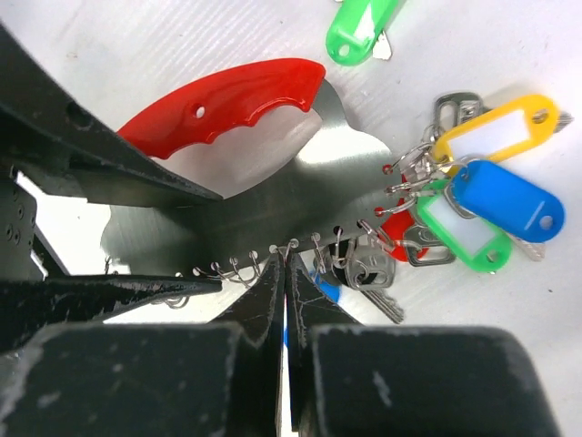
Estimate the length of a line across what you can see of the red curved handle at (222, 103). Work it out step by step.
Real span ~ 2.4 cm
Edges: (213, 75), (230, 128)
Span in the image = sqrt((230 - 213)**2 + (128 - 75)**2) = 56 px
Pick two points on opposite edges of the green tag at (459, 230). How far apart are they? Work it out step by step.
Real span ~ 4.5 cm
Edges: (418, 203), (505, 261)
Span in the image = sqrt((505 - 418)**2 + (261 - 203)**2) = 105 px
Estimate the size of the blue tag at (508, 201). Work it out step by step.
Real span ~ 4.5 cm
Edges: (457, 174), (559, 229)
Span in the image = sqrt((559 - 457)**2 + (229 - 174)**2) = 116 px
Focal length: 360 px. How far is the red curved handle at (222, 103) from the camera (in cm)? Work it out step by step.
Depth = focal length * real span / span in the image = 360 * 2.4 / 56 = 15.4 cm
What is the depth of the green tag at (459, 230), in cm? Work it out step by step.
Depth = focal length * real span / span in the image = 360 * 4.5 / 105 = 15.4 cm
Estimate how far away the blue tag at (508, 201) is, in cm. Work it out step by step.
Depth = focal length * real span / span in the image = 360 * 4.5 / 116 = 14.0 cm
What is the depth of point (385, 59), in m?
0.160
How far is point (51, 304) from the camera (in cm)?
9.5
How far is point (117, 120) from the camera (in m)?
0.206
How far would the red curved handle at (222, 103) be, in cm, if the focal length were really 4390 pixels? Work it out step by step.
Depth = focal length * real span / span in the image = 4390 * 2.4 / 56 = 188.1 cm
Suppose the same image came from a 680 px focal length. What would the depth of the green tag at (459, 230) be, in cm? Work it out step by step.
Depth = focal length * real span / span in the image = 680 * 4.5 / 105 = 29.1 cm
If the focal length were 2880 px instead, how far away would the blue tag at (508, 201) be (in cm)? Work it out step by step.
Depth = focal length * real span / span in the image = 2880 * 4.5 / 116 = 111.7 cm
